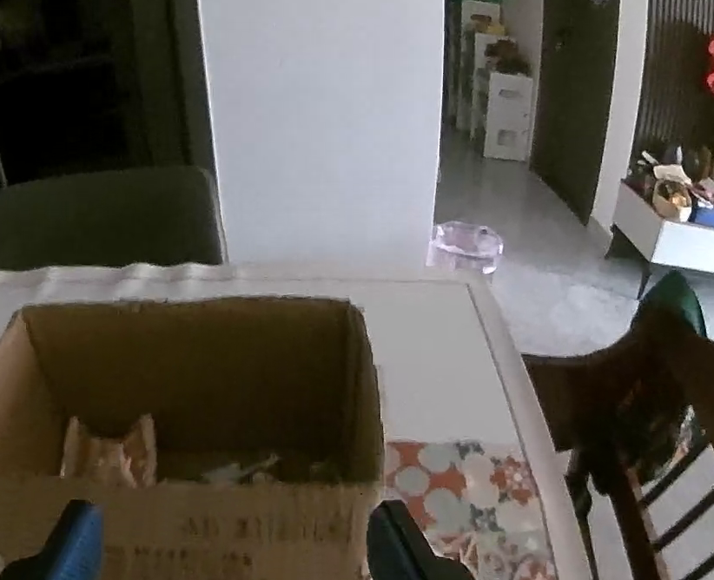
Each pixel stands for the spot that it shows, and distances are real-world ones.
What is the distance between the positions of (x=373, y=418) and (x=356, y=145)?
1.20 meters

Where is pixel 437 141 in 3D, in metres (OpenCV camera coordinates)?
(0.224, -0.394, 1.382)

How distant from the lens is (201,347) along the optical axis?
34.2 centimetres

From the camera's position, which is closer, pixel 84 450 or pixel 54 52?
pixel 84 450

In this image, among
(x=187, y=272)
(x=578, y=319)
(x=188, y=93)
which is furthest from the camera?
(x=578, y=319)

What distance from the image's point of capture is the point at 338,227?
1494 millimetres

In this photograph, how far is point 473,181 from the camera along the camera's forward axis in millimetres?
3078

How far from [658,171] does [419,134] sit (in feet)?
4.05

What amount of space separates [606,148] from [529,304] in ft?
3.38

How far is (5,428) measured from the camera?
0.898ft

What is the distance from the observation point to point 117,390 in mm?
354

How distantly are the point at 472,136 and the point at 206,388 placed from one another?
3.60 meters

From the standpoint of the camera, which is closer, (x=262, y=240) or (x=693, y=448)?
(x=693, y=448)

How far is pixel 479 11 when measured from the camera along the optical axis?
3.46 metres

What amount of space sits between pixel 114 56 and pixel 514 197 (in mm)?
2231

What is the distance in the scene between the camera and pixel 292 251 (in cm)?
152.2

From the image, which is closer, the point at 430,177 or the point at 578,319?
the point at 430,177

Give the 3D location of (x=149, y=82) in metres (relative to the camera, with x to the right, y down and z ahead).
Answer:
(-0.555, -0.615, 1.373)

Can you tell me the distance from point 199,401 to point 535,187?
3.10m

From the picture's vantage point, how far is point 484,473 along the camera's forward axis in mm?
412

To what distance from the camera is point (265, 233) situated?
1.48m

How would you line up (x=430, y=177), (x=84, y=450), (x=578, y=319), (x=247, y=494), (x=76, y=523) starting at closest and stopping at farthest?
(x=76, y=523) < (x=247, y=494) < (x=84, y=450) < (x=430, y=177) < (x=578, y=319)

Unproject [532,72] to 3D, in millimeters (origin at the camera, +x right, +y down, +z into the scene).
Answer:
(1196, -1418, 3173)
